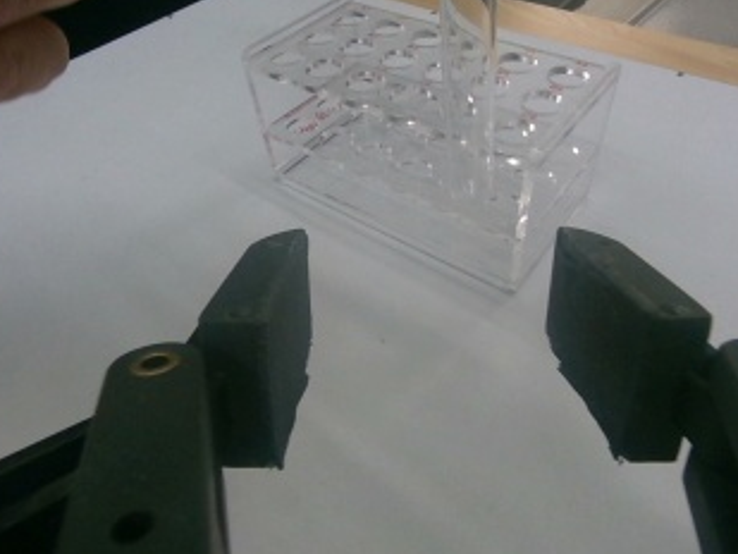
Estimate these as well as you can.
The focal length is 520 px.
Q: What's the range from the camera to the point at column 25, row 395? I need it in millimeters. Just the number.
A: 220
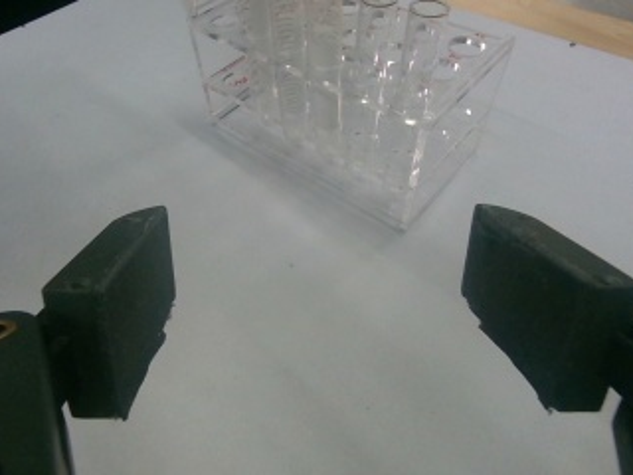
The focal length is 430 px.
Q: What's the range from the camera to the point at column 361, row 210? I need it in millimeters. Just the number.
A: 243
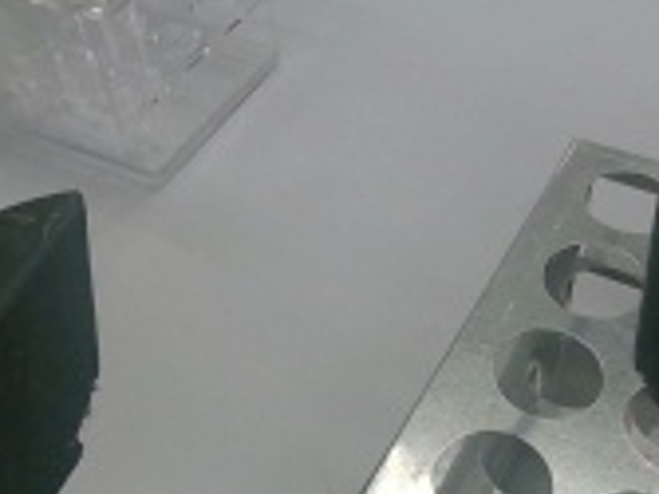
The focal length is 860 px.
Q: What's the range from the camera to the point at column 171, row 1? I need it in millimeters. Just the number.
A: 309
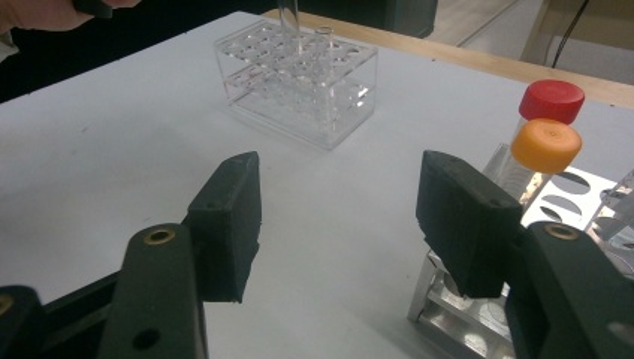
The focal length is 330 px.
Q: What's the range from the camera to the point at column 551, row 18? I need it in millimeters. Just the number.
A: 1245
